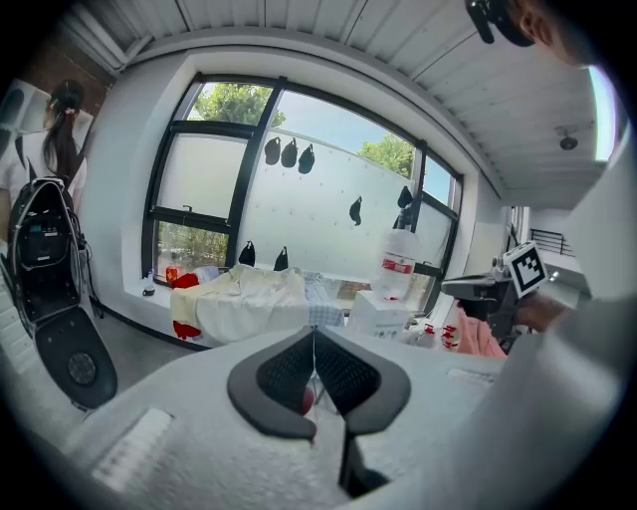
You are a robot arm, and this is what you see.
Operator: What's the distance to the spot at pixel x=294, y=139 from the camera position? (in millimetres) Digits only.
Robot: 1163
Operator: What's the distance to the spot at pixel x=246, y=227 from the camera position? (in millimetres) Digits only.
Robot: 1287
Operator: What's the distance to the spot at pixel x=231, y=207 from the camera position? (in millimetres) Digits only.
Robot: 1128
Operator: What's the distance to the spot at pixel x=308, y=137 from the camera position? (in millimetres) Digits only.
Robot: 1189
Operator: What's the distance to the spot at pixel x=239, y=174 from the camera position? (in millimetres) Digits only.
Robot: 1068
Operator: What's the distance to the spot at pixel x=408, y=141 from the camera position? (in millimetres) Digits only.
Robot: 1389
